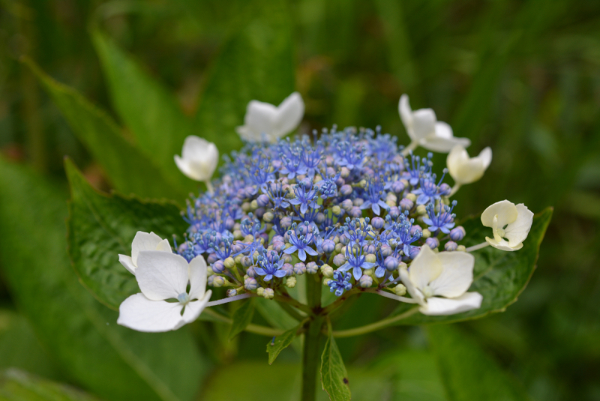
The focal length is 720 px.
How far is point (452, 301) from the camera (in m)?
0.186
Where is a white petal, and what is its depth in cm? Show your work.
Pixel: (149, 314)
Opposite edges: (118, 311), (182, 317)
Span in pixels = sqrt((182 - 118)^2 + (317 - 311)^2) = 64 px
Physical span: about 1.7 cm
Distance = focal length * physical span / span in pixels = 720 * 1.7 / 64 = 19.1 cm
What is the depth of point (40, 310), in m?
0.293
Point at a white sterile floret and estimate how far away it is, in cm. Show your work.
Pixel: (163, 288)
Opposite edges: (125, 326), (203, 260)
Span in pixels = sqrt((203 - 125)^2 + (326 - 260)^2) = 102 px
Physical span: about 2.7 cm
Distance = focal length * physical span / span in pixels = 720 * 2.7 / 102 = 19.1 cm
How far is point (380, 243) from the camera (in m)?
0.198
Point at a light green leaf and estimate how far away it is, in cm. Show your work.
Pixel: (108, 143)
Opposite edges: (25, 61), (181, 199)
Span in pixels = sqrt((181 - 25)^2 + (199 - 61)^2) = 208 px
Physical span: about 8.5 cm
Distance = focal length * physical span / span in pixels = 720 * 8.5 / 208 = 29.4 cm
